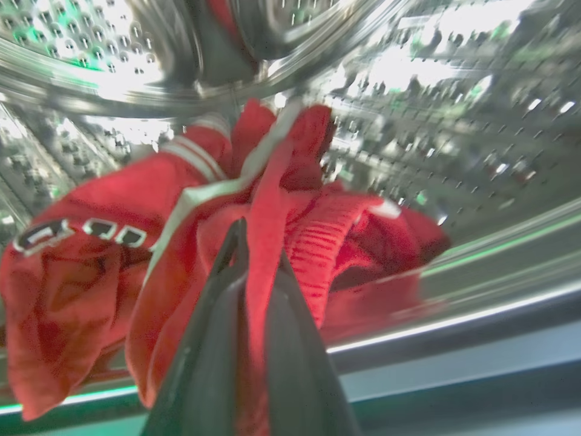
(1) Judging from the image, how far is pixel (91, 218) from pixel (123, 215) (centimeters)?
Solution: ~1.5 centimetres
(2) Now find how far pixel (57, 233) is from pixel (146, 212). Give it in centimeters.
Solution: ~4.1 centimetres
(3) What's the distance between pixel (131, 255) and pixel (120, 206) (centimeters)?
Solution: ~2.6 centimetres
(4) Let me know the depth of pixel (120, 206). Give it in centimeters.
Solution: ~14.7 centimetres
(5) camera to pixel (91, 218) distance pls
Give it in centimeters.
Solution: ~13.4 centimetres
